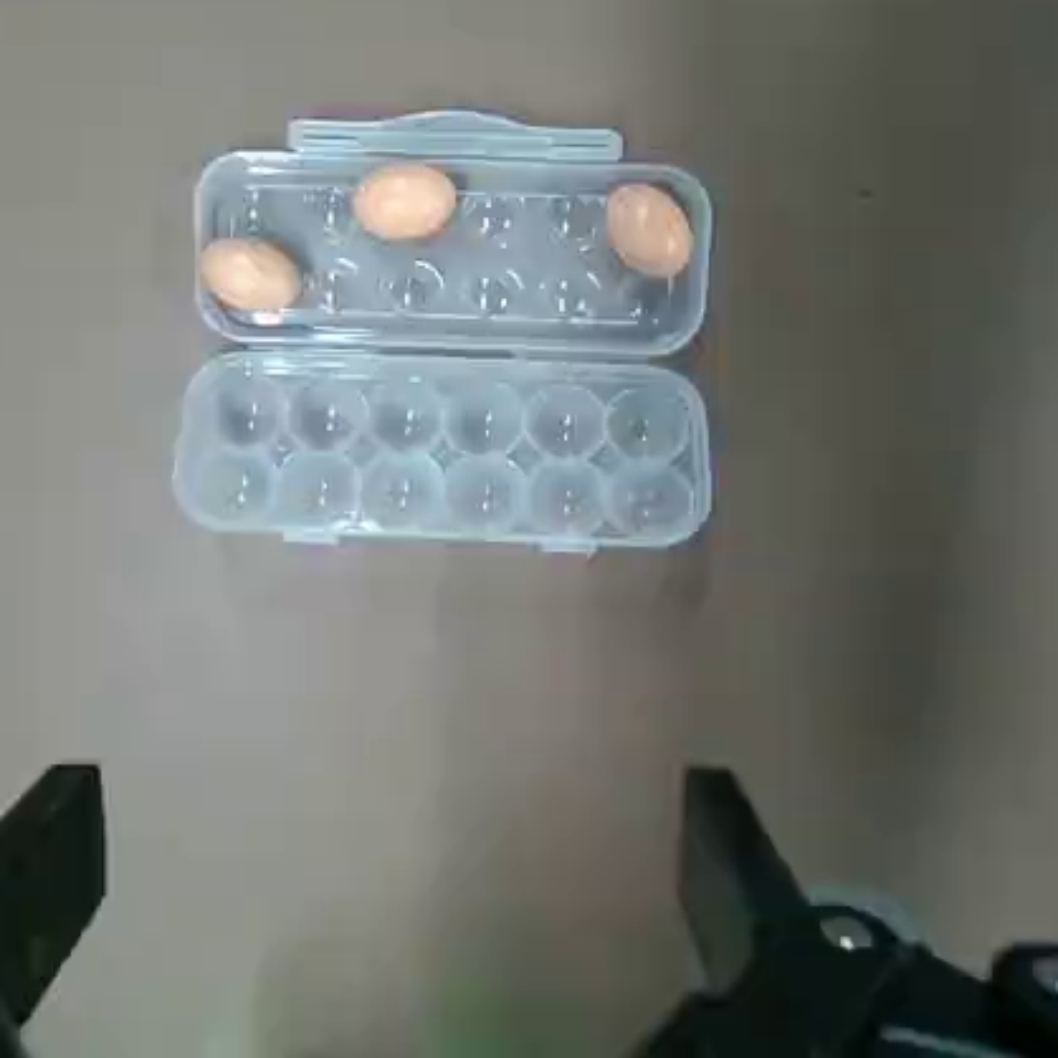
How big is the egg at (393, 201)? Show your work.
Actual size ≈ 5.7 cm
Opposite edges: (355, 201), (454, 201)
Apparent size = 454 - 355 = 99 px
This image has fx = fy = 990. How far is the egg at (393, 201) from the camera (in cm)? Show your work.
Depth = focal length * actual size / apparent size = 990 * 5.7 / 99 = 57.0 cm
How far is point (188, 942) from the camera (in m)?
0.663
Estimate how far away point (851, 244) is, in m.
0.589
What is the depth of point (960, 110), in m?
0.575
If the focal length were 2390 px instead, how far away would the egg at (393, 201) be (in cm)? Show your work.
Depth = focal length * actual size / apparent size = 2390 * 5.7 / 99 = 137.6 cm
